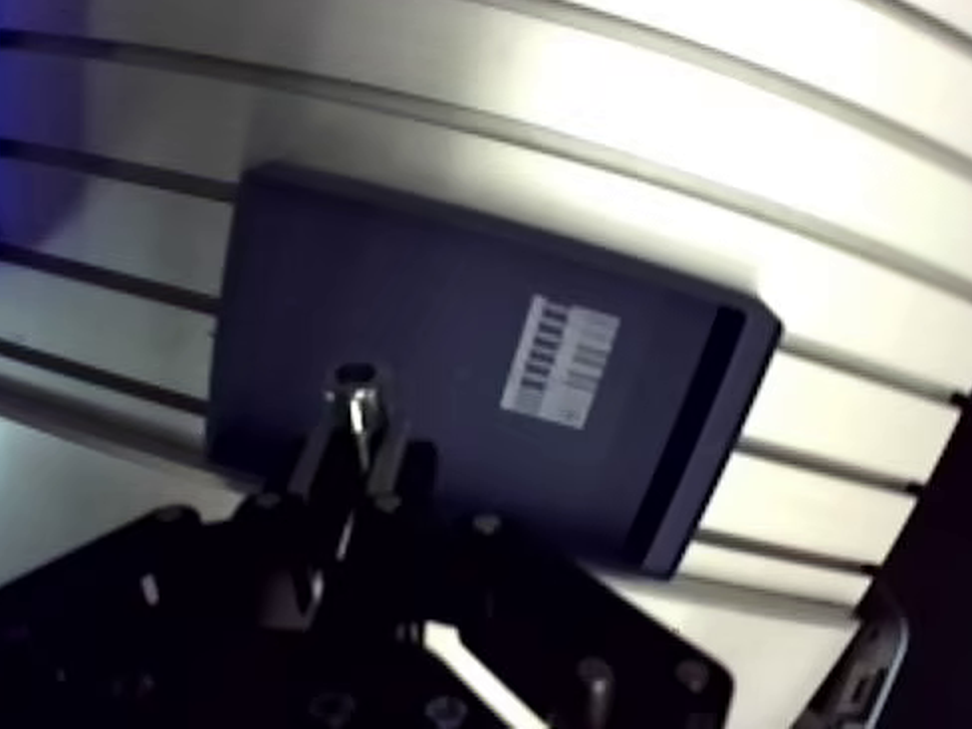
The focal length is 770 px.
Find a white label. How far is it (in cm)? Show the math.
Location: (568, 337)
Opposite edges: (542, 418), (576, 308)
Apparent span = sqrt((576 - 542)**2 + (418 - 308)**2) = 115 px
Actual span ~ 4.9 cm
Depth = focal length * actual span / apparent span = 770 * 4.9 / 115 = 32.8 cm
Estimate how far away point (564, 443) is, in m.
0.322
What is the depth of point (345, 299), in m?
0.300
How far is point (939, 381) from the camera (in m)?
0.315
